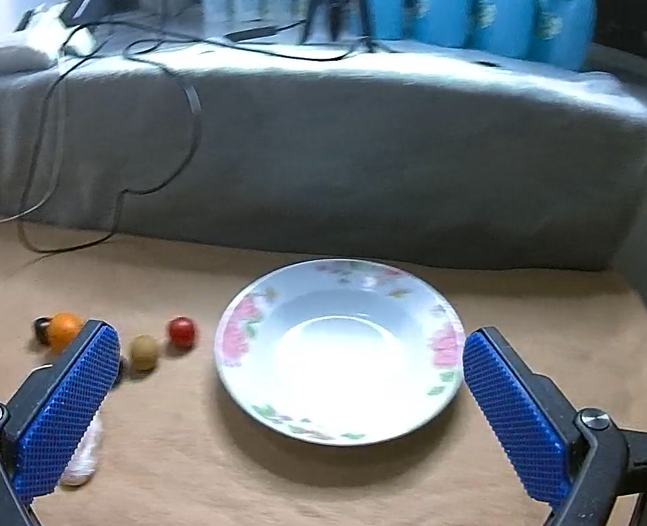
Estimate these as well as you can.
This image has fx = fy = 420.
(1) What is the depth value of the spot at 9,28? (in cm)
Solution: 42 centimeters.
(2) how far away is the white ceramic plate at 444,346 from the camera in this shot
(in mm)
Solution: 292 millimeters.
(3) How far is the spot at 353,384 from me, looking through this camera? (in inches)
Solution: 11 inches.
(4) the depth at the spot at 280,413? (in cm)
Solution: 25 centimeters.
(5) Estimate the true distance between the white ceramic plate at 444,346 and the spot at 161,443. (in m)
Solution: 0.21 meters.
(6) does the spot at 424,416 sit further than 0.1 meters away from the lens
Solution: Yes.
